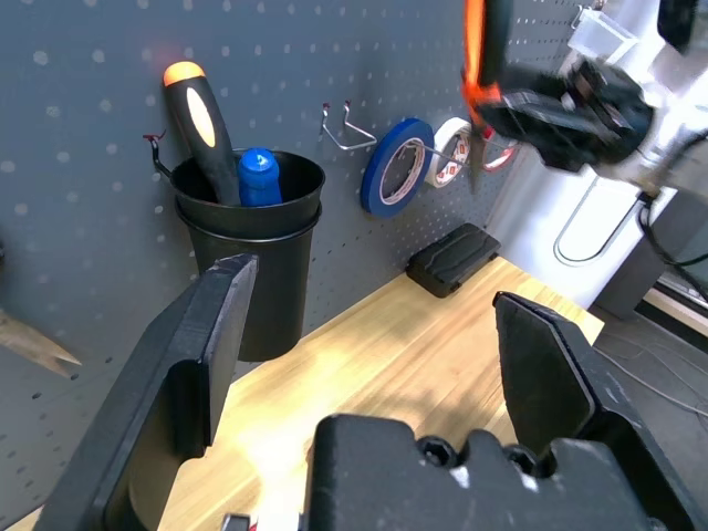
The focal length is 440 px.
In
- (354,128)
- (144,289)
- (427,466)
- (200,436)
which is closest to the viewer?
(427,466)

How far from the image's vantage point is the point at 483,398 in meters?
0.528

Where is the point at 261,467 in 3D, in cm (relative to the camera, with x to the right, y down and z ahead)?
(-9.0, 20.1, 44.1)

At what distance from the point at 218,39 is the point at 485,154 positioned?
1.676 feet

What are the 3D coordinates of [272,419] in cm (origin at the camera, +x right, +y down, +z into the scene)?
(-8.6, 16.8, 48.6)

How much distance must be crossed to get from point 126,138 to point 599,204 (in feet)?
3.312

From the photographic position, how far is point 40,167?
0.216m

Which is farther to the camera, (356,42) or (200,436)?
(356,42)

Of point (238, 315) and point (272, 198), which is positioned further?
point (272, 198)

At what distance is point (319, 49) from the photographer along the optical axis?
0.325 m

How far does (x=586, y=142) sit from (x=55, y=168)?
1.096ft

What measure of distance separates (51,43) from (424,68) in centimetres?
34.3

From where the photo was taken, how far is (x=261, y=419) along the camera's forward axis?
1.591 feet

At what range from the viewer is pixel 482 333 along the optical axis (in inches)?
24.43

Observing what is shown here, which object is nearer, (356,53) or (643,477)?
(643,477)

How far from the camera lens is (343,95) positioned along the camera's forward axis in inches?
14.49

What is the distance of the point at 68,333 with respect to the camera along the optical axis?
0.267 m

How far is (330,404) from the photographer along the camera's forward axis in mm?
507

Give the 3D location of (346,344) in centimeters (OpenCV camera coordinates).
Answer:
(-0.5, 10.0, 58.2)

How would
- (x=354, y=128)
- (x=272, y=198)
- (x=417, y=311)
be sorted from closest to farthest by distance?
(x=272, y=198) < (x=354, y=128) < (x=417, y=311)

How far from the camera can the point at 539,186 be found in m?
1.030

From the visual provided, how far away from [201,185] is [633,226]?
1.035 m

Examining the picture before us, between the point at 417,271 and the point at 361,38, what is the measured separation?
401 mm
